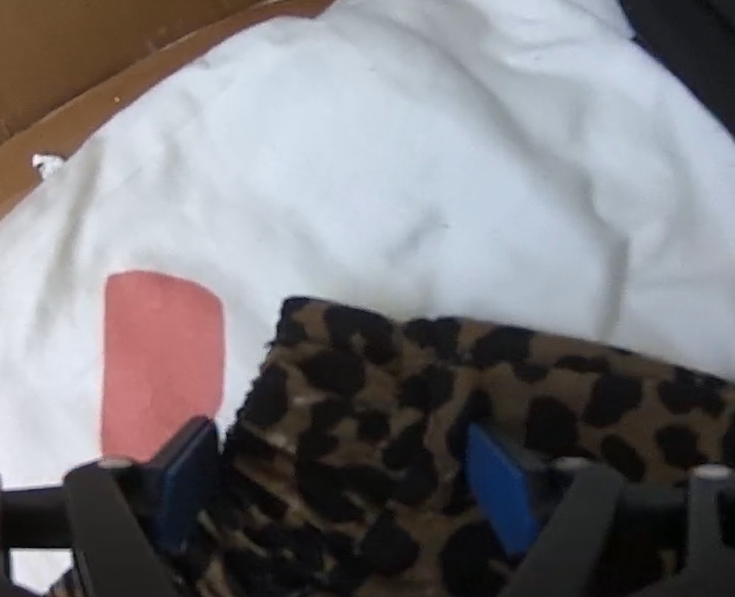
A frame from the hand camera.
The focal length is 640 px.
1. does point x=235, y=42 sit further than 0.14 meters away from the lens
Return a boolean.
True
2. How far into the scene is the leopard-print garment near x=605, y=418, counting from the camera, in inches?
About 5.5 inches.
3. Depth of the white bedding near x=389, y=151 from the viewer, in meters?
About 0.192 meters.
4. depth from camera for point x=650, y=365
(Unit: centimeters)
About 14.6 centimeters.
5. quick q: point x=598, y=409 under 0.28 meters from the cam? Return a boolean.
True
